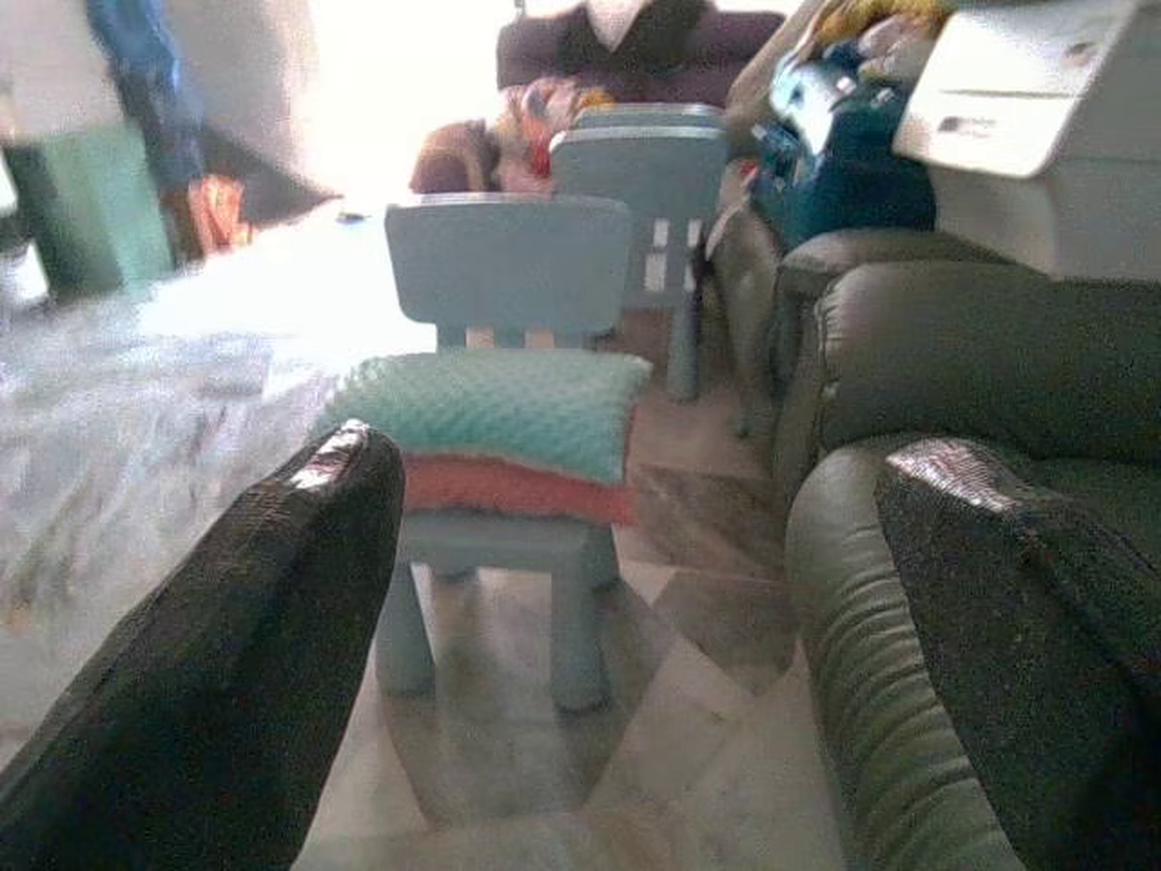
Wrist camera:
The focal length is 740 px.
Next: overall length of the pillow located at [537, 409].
Around 0.395 m
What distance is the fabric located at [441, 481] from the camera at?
Around 0.953 m
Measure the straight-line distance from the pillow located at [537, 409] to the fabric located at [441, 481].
Around 0.163 m
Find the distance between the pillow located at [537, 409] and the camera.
Around 0.915 m
